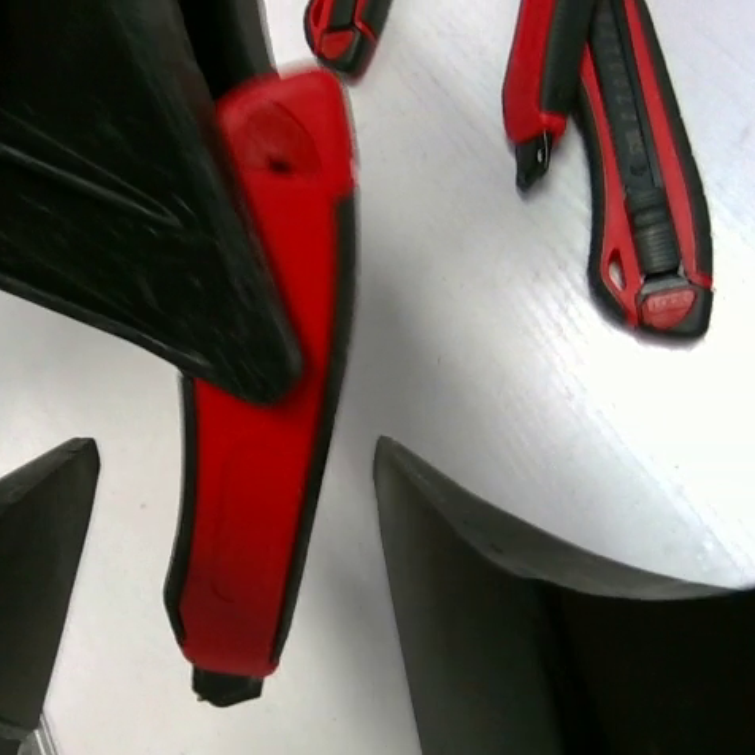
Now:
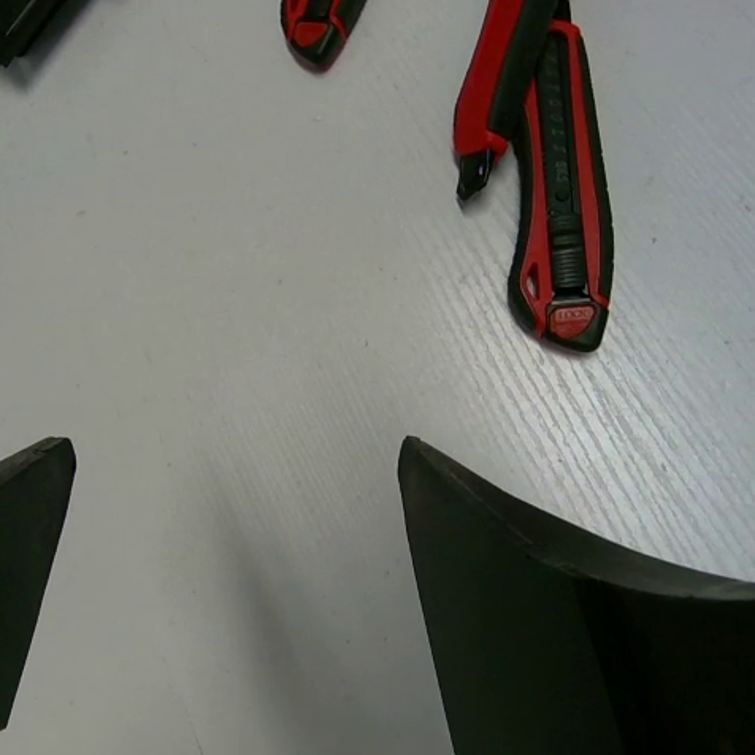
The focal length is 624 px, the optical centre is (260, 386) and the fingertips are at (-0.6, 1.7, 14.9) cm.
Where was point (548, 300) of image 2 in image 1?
[637, 289]
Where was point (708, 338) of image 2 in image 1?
out of view
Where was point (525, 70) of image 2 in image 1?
[576, 37]
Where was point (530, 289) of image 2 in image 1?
[614, 279]
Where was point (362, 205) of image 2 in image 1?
[415, 213]
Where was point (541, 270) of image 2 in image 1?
[625, 256]
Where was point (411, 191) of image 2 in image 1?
[466, 189]
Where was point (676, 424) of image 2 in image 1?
out of view
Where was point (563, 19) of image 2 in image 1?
out of view
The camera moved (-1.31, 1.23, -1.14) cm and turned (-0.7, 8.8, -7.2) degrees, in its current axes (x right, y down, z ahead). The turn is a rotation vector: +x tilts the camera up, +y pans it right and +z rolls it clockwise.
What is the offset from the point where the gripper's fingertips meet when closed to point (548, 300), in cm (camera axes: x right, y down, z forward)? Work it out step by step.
Same point in image 1: (637, 289)
Lens distortion: small
With the camera's turn undone = (637, 289) rotated by (0.7, -8.8, 7.2) degrees = (526, 328)
Shift in y = 328 − 300 = 28 px
Pixels from centre = 328 − 386 = -58 px
Depth = (focal length × move down − pixels from centre × move ahead) ÷ shift = (624 × 1.23 − (-58) × (-1.14)) ÷ 28 = (767.52 − 66.12) ÷ 28 = 701.4 ÷ 28 = 25.1 cm
Right of the camera = (x − centre x) × depth ÷ focal length = (548 − 260) × 25.1 ÷ 624 = 11.6 cm
Down from the camera = (y − centre y) × depth ÷ focal length = (300 − 386) × 25.1 ÷ 624 = -3.5 cm
From the fingertips = (right, down, depth) − fingertips = (11.6, -3.5, 25.1) − (-0.6, 1.7, 14.9) = (12.2, -5.2, 10.2) cm
Between the fingers? no
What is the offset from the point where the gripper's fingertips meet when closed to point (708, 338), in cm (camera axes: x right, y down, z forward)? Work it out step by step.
Same point in image 1: out of view, so can't triangulate
Estimated depth ≈ 24.5 cm
Right of the camera ≈ 17.9 cm
Down from the camera ≈ -1.9 cm
From the fingertips = (right, down, depth) − fingertips = (17.9, -1.9, 24.5) − (-0.6, 1.7, 14.9) = (18.5, -3.6, 9.6) cm
Between the fingers? no
